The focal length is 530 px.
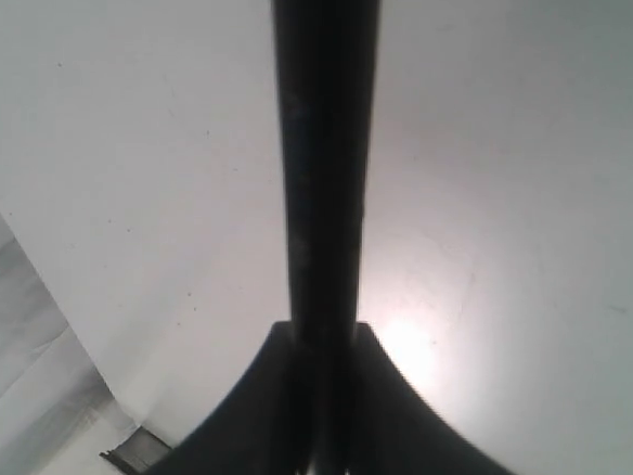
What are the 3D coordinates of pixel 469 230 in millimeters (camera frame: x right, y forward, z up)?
(41, 142, 2)

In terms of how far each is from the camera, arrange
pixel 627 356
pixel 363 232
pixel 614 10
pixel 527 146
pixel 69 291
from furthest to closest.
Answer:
pixel 69 291
pixel 363 232
pixel 627 356
pixel 527 146
pixel 614 10

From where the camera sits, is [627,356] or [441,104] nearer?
[441,104]

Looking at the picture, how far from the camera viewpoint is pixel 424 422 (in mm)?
79

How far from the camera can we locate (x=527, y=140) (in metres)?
0.11

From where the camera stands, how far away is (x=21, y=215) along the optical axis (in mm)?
372

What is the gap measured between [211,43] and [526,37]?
0.09 meters

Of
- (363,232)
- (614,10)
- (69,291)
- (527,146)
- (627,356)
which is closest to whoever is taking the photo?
(614,10)

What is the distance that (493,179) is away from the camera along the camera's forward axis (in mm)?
126

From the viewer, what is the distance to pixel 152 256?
0.29 m

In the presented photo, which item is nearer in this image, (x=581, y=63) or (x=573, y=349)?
(x=581, y=63)

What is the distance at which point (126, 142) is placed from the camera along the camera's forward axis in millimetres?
215

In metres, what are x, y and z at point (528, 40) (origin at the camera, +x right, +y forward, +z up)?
(0.040, 0.100, 0.037)

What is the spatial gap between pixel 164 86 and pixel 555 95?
12.1 cm

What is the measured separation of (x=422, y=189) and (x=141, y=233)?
17.9cm

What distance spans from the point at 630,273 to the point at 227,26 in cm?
11.6

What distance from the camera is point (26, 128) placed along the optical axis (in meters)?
0.26

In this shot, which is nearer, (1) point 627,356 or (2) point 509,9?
(2) point 509,9

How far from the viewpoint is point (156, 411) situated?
631 mm

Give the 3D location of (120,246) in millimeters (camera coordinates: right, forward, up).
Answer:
(-112, 306, -5)

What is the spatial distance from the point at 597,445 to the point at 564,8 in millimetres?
146

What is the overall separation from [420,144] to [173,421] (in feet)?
1.84

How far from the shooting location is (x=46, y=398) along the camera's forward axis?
29.29 inches
